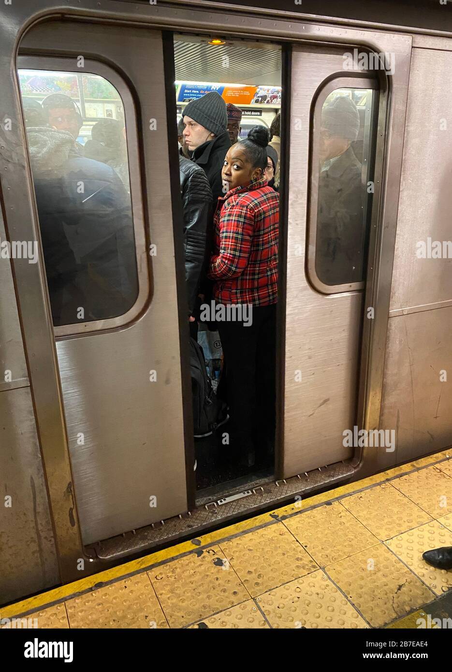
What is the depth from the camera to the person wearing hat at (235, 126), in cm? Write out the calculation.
Opposite edges: (231, 103), (233, 144)
True size across the view ≈ 32.3 cm
Apparent size = √((233 − 231)² + (144 − 103)²) = 41 px
Focal length ≈ 480 px
Distance = focal length × true size / apparent size = 480 × 32.3 / 41 = 378.1 cm
